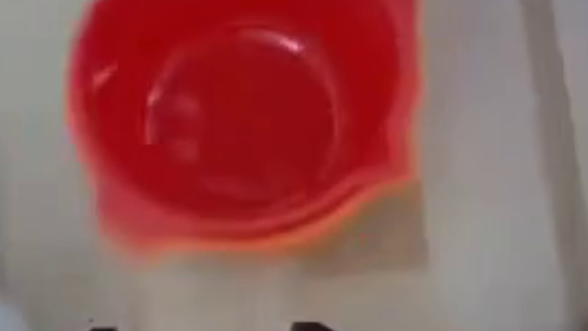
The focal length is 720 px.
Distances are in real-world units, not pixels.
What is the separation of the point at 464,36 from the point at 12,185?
159 millimetres

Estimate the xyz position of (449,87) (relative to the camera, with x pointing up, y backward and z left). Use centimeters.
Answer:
(2.4, -24.9, -4.7)

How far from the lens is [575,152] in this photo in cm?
24.2

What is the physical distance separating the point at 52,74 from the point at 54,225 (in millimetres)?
57

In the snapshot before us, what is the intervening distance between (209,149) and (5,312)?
8.7cm

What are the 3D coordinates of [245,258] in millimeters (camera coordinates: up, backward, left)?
(-30, -233, 16)

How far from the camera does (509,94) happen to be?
24.8 cm

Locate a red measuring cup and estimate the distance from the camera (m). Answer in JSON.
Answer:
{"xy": [240, 89], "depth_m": 0.228}

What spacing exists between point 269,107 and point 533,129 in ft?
0.270

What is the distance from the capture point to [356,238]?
0.236m

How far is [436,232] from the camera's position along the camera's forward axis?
0.237m

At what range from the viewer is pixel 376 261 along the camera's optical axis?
23.4cm

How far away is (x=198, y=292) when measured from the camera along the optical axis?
0.230 metres

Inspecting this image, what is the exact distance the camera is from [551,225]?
0.775ft

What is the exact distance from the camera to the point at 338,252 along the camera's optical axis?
0.234 m
